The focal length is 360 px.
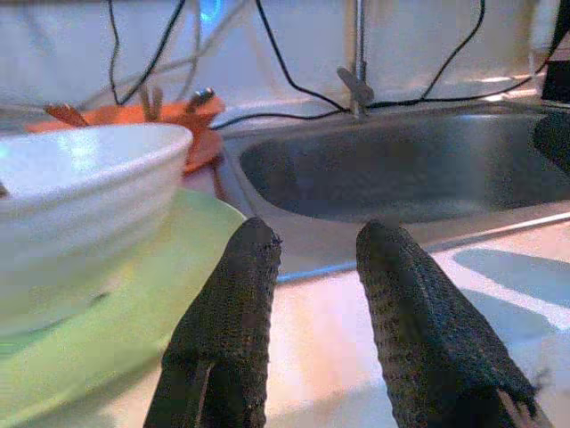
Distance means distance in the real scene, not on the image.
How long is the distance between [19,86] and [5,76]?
0.02 meters

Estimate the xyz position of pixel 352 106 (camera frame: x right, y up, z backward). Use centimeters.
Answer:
(10.5, 18.0, -59.7)

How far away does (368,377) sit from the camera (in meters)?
0.13

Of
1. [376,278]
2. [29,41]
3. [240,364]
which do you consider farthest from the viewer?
[29,41]

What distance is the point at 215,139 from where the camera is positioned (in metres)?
0.42

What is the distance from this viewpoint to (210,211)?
0.23 meters

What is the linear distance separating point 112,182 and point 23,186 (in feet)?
0.38

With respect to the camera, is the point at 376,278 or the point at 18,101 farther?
the point at 18,101

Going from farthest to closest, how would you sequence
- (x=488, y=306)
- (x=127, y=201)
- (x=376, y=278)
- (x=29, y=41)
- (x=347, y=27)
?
(x=347, y=27)
(x=29, y=41)
(x=488, y=306)
(x=127, y=201)
(x=376, y=278)

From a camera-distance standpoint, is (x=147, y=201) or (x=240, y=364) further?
(x=147, y=201)

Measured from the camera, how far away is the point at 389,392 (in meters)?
0.07

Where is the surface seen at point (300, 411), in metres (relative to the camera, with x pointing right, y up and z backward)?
(0.004, -0.066, -0.121)

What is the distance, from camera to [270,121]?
1.983 feet

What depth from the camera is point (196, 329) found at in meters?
0.07

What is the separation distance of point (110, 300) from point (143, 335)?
29mm

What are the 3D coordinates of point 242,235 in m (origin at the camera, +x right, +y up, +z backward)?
(-0.012, -0.005, -0.094)

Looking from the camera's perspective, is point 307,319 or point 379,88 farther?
point 379,88

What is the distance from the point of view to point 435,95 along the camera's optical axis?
2.232 ft

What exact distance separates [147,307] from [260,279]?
0.09 meters

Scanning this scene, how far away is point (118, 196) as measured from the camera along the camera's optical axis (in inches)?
4.71

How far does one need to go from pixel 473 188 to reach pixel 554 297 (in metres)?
0.50

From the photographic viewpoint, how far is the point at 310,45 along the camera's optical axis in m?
0.58

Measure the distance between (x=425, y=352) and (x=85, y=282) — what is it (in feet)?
0.41
